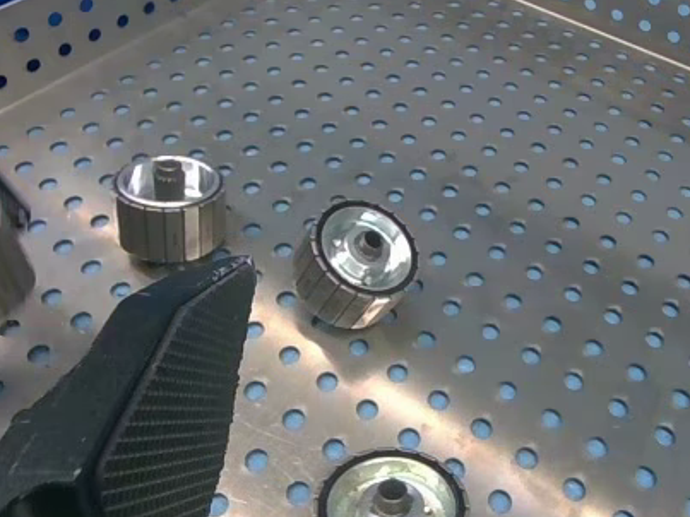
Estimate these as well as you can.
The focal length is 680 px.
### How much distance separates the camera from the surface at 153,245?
9.7 inches

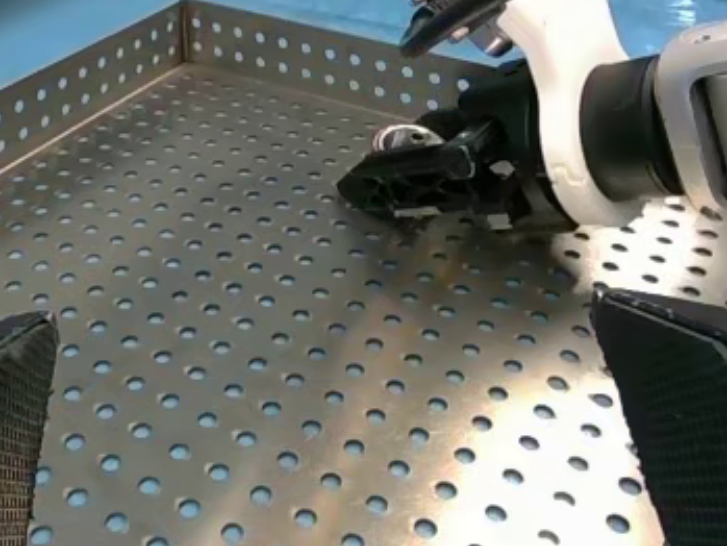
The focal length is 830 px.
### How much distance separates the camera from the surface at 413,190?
13.0 inches

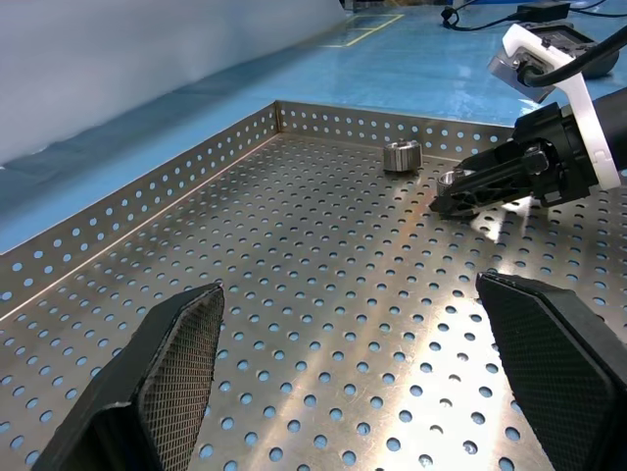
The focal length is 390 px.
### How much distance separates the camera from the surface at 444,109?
19.1 inches

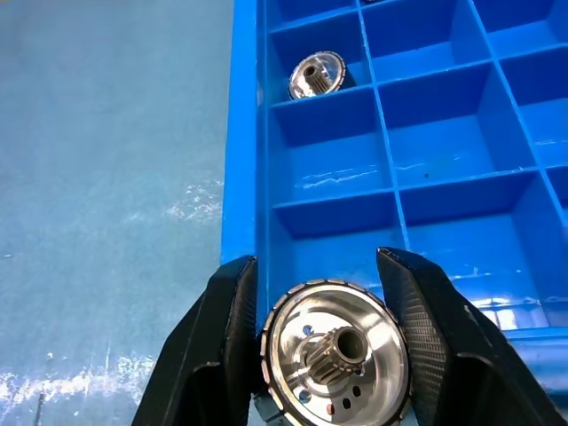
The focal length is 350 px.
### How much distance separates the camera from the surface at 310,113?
7.0 inches

